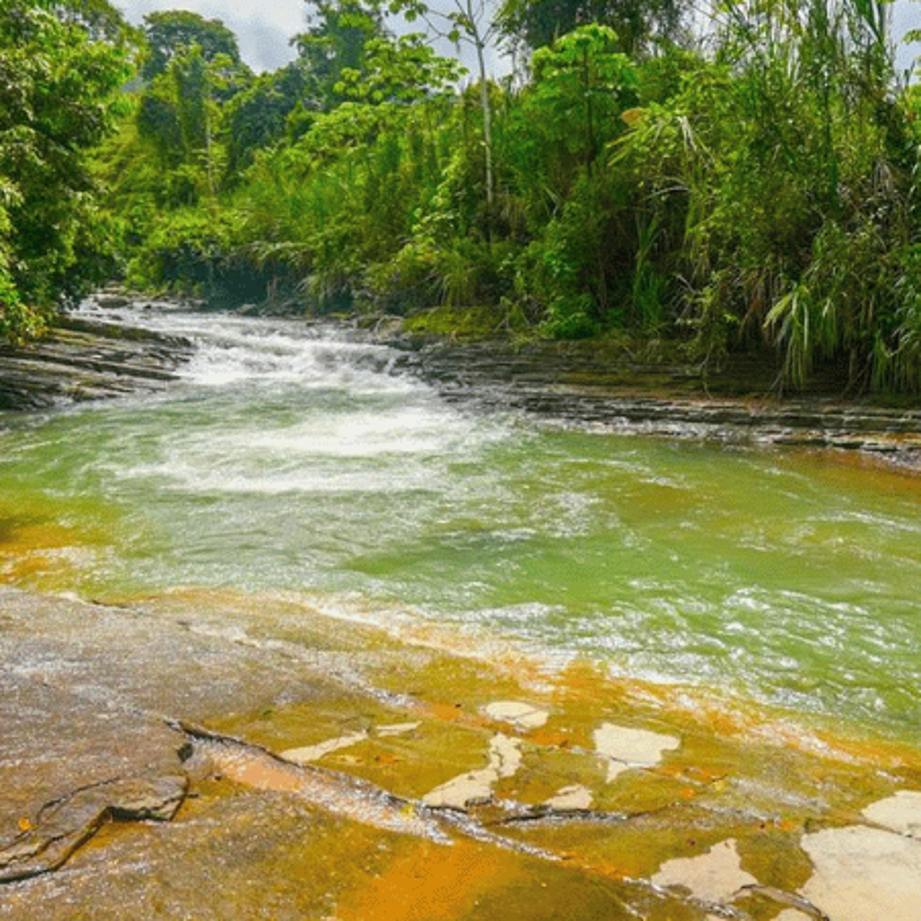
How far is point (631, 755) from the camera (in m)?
2.512
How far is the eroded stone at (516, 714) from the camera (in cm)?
272.2
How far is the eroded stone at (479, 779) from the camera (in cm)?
211.3
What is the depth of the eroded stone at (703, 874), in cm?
170.9
